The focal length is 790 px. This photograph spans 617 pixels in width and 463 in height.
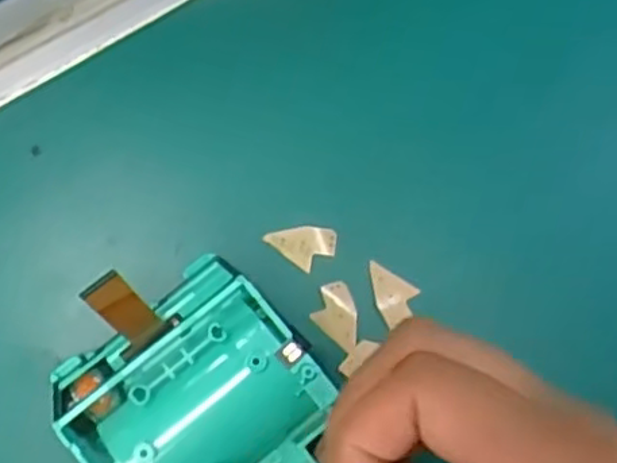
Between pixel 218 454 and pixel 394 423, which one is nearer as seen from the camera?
pixel 394 423

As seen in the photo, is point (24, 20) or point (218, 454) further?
point (24, 20)

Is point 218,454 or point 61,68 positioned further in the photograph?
point 61,68

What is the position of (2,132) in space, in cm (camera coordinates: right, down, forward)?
(-11.4, -3.7, 29.6)

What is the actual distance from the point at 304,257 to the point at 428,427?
0.390 feet

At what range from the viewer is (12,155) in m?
0.29

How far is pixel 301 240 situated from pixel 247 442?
0.07 m

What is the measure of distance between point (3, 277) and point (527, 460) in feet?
0.67

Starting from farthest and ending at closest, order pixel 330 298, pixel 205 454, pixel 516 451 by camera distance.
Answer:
pixel 330 298
pixel 205 454
pixel 516 451

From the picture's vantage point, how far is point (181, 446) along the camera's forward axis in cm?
24.7

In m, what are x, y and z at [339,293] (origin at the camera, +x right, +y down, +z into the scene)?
(0.011, 0.022, 0.286)

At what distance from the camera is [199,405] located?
0.822 feet

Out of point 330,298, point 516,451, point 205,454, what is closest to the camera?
point 516,451

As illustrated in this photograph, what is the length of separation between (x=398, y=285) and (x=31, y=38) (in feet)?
0.55

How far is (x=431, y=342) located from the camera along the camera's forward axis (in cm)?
20.3

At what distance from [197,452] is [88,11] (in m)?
0.17

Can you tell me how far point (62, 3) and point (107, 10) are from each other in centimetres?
1.7

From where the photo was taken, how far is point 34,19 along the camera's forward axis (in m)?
0.30

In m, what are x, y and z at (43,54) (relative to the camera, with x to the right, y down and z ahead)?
(-0.100, -0.067, 0.301)

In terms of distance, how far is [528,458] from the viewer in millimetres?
172

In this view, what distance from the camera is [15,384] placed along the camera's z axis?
28.9cm

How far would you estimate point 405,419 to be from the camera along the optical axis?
0.602 ft

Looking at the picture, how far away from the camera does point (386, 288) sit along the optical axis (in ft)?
0.94
